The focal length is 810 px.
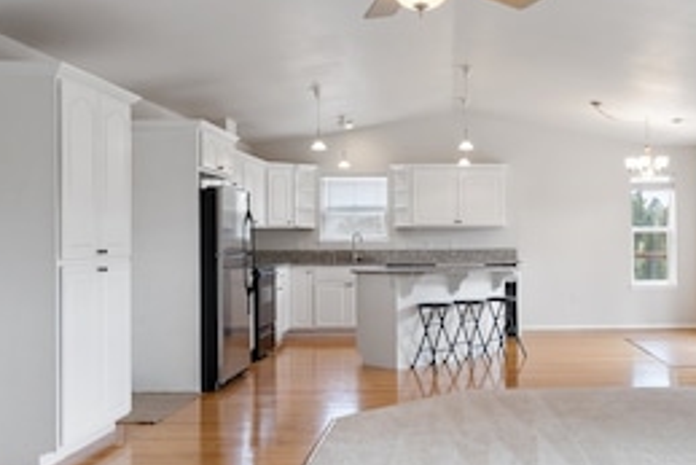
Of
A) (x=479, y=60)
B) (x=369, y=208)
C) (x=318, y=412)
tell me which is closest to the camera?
(x=318, y=412)

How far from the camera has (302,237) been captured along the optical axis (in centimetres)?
988

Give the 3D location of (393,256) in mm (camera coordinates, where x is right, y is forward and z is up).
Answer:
(590, 9674, -292)

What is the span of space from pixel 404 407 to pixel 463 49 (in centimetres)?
289

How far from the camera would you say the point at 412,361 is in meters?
7.18

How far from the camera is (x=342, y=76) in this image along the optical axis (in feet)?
22.7

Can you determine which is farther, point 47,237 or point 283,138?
point 283,138

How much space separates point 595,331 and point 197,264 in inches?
202

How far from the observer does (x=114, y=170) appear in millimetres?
5058

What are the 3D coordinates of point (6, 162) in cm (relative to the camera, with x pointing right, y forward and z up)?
(-167, 439, 35)

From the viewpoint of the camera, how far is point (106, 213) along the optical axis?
496cm

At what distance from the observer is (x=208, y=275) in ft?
20.5

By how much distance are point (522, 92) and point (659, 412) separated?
387 cm

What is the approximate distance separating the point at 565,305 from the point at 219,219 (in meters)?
4.94

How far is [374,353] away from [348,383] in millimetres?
878

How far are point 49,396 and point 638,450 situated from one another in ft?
10.1

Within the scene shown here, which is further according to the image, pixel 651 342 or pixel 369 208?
pixel 369 208

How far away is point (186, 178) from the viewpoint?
6.23 m

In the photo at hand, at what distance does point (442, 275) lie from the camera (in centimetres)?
730

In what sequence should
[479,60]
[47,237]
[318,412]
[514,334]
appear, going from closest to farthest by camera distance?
[47,237]
[318,412]
[479,60]
[514,334]

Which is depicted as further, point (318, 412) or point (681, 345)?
point (681, 345)

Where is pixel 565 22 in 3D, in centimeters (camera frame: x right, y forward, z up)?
(144, 514, 137)

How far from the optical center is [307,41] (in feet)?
18.6
